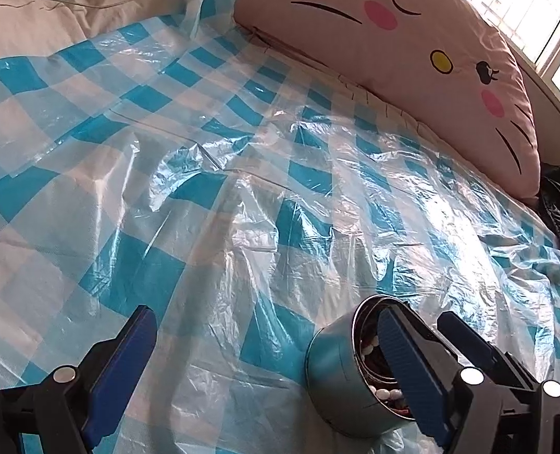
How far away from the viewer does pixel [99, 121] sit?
about 24.5 centimetres
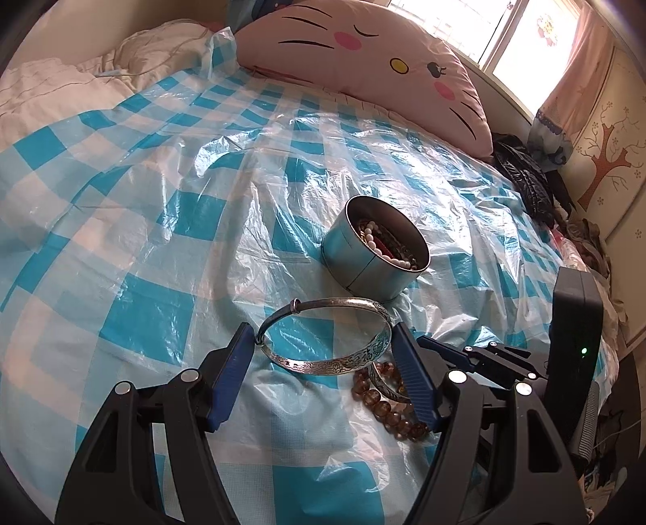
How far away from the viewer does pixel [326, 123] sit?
about 52.3 centimetres
